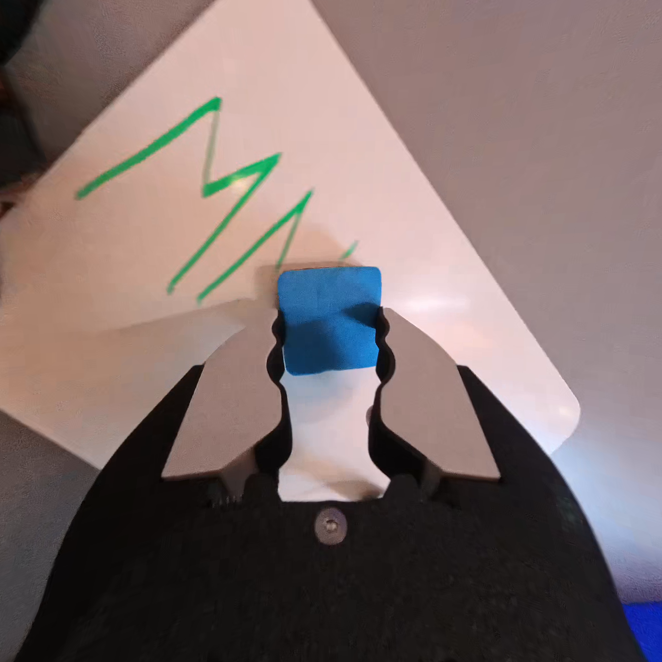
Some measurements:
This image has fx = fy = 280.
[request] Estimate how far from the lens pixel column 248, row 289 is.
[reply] 14.4 centimetres.
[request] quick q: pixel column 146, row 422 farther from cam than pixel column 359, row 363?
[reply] No.
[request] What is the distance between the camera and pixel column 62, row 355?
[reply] 13.5 centimetres.
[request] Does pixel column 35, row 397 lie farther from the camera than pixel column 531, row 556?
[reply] Yes.
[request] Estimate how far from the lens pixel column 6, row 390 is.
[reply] 13.4 centimetres.
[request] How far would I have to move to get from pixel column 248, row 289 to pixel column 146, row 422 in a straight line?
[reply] 8.4 centimetres.
